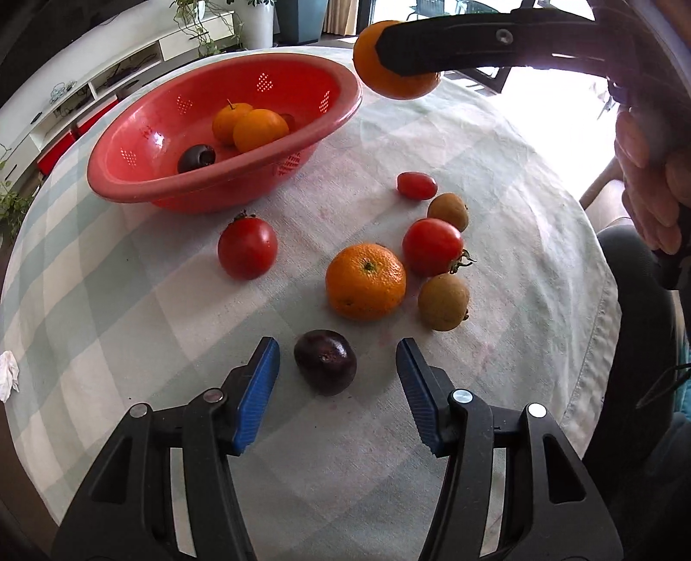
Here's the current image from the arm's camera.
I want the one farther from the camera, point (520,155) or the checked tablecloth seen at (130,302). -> Point (520,155)
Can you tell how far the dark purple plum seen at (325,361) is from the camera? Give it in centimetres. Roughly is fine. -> 10 centimetres
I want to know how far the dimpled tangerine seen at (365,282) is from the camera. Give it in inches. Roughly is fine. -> 4 inches
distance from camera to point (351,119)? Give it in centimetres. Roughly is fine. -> 21 centimetres
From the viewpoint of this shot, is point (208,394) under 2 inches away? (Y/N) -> N
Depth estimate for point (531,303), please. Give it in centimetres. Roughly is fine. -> 14 centimetres
